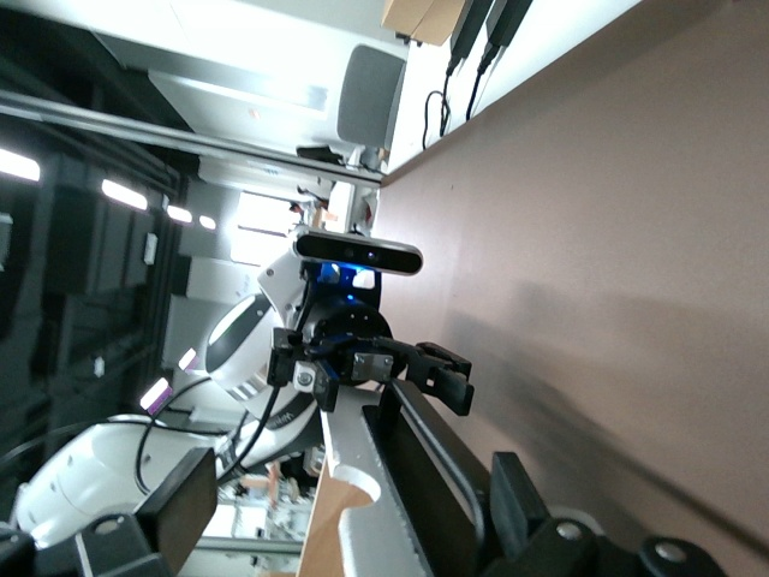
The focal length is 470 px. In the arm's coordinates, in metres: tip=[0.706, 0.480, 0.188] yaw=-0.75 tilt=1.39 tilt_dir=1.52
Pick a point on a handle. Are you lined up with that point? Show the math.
Handle: at (447, 440)
Spot straight below the gripper: (446, 467)
Error right in the picture ≈ -0.005 m
Error up in the picture ≈ 0.013 m
Picture right, in the arm's axes = (cos(yaw), sin(yaw)) = (cos(-0.75), sin(-0.75)) = (0.732, -0.682)
Picture up, in the arm's axes = (-sin(yaw), cos(yaw)) = (0.682, 0.732)
Move = error right × picture right + error up × picture up = -0.005 × (0.732, -0.682) + 0.013 × (0.682, 0.732) = (0.005, 0.013) m
Goal = tip + move = (0.706, 0.480) + (0.005, 0.013) = (0.711, 0.493) m
Distance to move = √(0.005² + 0.013²) = 0.014 m
Lined up (within 0.02 m)? 0.014 < 0.02, so yes
